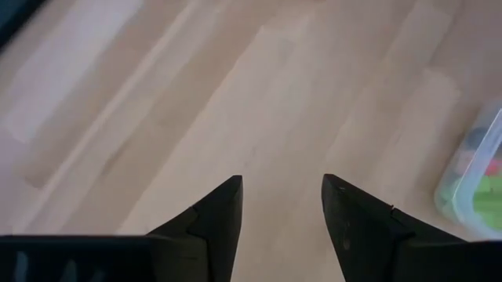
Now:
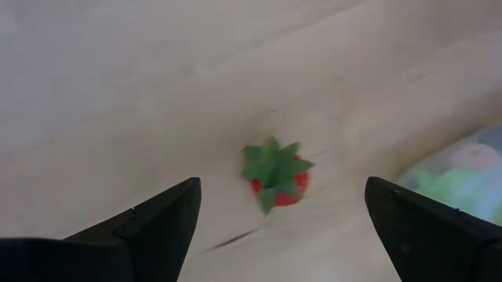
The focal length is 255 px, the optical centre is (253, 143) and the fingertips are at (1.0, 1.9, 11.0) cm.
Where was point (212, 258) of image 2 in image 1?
out of view
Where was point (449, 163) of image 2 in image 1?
[455, 173]
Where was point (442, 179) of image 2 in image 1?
[453, 188]
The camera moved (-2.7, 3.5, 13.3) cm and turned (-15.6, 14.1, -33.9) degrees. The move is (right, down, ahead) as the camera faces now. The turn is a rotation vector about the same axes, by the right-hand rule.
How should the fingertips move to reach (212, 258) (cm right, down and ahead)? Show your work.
Same point in image 1: out of view, so can't triangulate
Depth by eye ≈ 15.7 cm
Right of the camera = (x - centre x) × depth / focal length = (212 - 253) × 15.7 / 255 = -2.5 cm
Down from the camera = (y - centre y) × depth / focal length = (258 - 143) × 15.7 / 255 = 7.1 cm
Offset = (right, down, depth) - fingertips = (-2.5, 7.1, 15.7) - (1.0, 1.9, 11.0) = (-3.5, 5.2, 4.7) cm
Between the fingers? no
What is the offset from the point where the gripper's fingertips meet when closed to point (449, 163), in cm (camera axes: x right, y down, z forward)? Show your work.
Same point in image 1: (455, 173)
Lens distortion: small
Without the rotation = (455, 173) rotated by (15.6, -14.1, 33.9) degrees = (342, 181)
Parallax in x = 342 - 449 = -107 px
Pixels from centre = 342 - 253 = 89 px
Depth = (focal length × move right - pixels from centre × move ahead) / parallax = (255 × (-2.7) - 89 × 13.3) / (-107) = (-688.5 - 1183.7) / (-107) = -1872.2 / (-107) = 17.5 cm
Right of the camera ≈ 13.6 cm
Down from the camera ≈ 1.4 cm
Offset = (right, down, depth) - fingertips = (13.6, 1.4, 17.5) - (1.0, 1.9, 11.0) = (12.6, -0.5, 6.5) cm
Between the fingers? no
